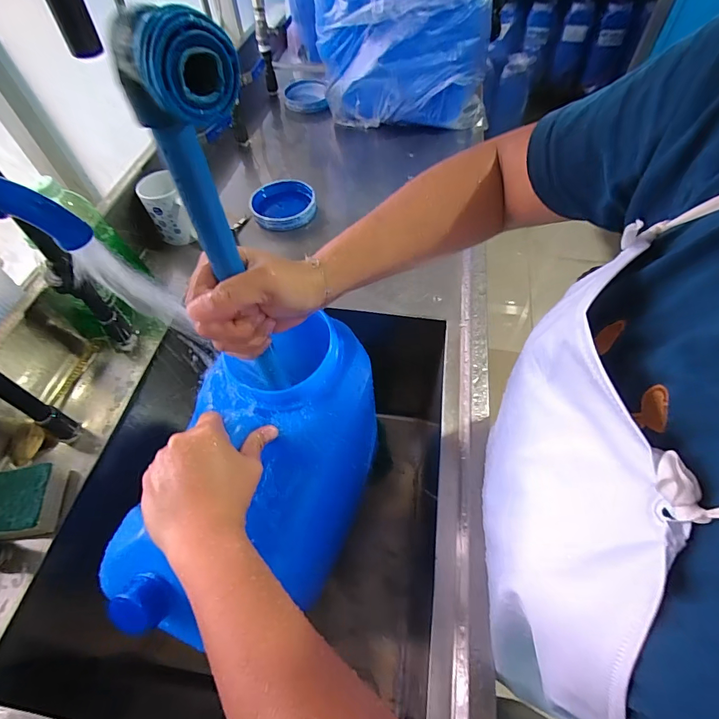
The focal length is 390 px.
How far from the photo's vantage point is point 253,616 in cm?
23.8

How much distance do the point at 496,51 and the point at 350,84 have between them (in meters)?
1.951

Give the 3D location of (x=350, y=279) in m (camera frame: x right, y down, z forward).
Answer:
(-0.008, -0.066, 0.323)

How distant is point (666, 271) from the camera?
19.8 cm

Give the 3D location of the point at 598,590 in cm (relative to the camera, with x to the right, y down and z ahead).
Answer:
(11.1, 10.7, 18.4)

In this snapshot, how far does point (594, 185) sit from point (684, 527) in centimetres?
23.4

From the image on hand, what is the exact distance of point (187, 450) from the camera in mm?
302

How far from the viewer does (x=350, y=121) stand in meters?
0.911

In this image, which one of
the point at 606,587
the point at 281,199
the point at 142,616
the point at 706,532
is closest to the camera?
the point at 706,532

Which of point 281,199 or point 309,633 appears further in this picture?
point 281,199

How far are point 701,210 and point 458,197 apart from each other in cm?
17.9

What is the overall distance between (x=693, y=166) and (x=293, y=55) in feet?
4.250

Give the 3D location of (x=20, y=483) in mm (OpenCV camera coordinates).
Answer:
(-388, 142, 452)

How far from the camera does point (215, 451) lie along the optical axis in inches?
12.28

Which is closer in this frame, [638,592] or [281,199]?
[638,592]

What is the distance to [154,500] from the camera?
0.297 m

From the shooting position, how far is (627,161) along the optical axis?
246 millimetres

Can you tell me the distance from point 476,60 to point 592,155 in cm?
69.0

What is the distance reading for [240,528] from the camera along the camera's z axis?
286 millimetres

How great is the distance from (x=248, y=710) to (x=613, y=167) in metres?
0.378

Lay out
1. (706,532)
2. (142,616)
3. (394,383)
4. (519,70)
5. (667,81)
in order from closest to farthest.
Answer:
1. (706,532)
2. (667,81)
3. (142,616)
4. (394,383)
5. (519,70)

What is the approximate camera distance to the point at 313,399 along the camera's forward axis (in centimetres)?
38.3
